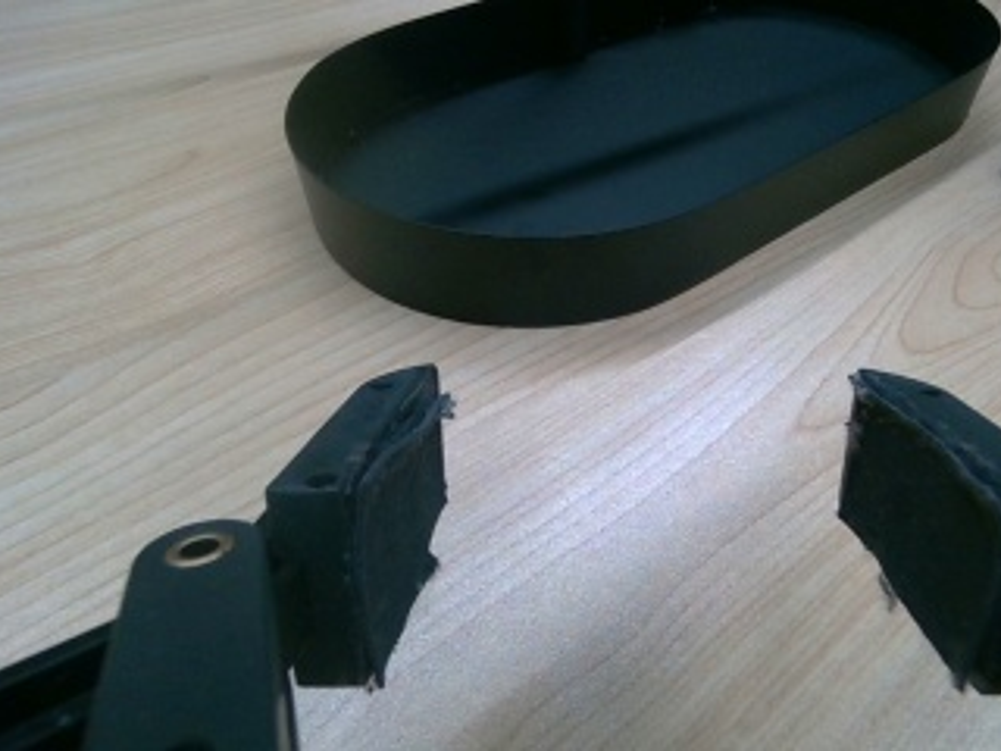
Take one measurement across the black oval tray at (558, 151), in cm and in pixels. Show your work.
Physical span ~ 20.6 cm
Edge pixels: (298, 162), (899, 162)
Span in pixels = 899 - 298 = 601 px
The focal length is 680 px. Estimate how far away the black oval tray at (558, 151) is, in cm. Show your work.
Distance from the camera = focal length * physical span / span in pixels = 680 * 20.6 / 601 = 23.3 cm
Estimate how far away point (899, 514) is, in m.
0.085
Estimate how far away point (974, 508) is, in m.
0.071
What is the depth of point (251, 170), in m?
0.239
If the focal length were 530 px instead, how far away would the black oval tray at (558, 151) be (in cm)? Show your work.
Distance from the camera = focal length * physical span / span in pixels = 530 * 20.6 / 601 = 18.2 cm
